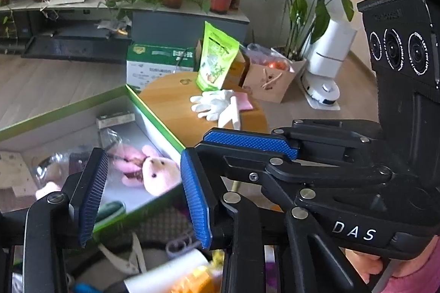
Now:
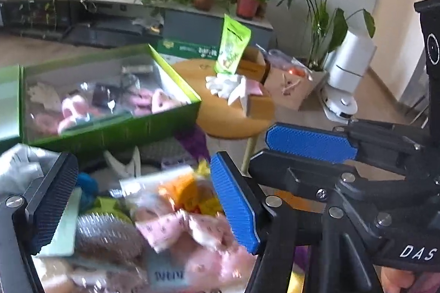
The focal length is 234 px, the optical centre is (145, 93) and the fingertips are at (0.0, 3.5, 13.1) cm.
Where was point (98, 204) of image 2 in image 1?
out of view
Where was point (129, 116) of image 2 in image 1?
[121, 210]
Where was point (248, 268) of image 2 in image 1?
out of view
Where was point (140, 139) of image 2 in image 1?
[136, 222]
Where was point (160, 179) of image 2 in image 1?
[171, 278]
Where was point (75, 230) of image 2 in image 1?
out of view
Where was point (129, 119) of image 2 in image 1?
[122, 214]
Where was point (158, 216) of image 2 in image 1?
out of view
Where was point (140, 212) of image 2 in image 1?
out of view
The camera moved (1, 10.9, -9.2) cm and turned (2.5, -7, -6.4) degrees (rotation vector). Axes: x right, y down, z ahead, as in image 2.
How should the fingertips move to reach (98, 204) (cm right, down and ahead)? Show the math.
In image 1: out of view, so can't triangulate
Depth by eye ~ 23.7 cm
Right of the camera ~ -5.3 cm
Down from the camera ~ 12.4 cm
Offset = (right, down, depth) - fingertips = (-5.3, 12.4, 23.7) - (0.0, 3.5, 13.1) = (-5.3, 8.9, 10.6) cm
Is that point where the fingertips would close? no
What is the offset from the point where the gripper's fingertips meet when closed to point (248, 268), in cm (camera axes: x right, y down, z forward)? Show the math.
In image 1: out of view, so can't triangulate
Depth by eye ~ 17.3 cm
Right of the camera ~ 10.6 cm
Down from the camera ~ 18.1 cm
Offset = (right, down, depth) - fingertips = (10.6, 18.1, 17.3) - (0.0, 3.5, 13.1) = (10.6, 14.6, 4.2) cm
Is that point where the fingertips would close? no
